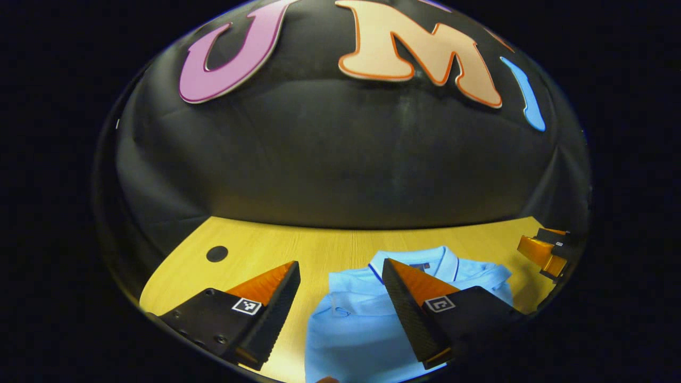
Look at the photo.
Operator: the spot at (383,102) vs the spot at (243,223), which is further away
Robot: the spot at (243,223)
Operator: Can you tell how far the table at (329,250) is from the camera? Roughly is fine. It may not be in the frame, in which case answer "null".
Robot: 294 mm
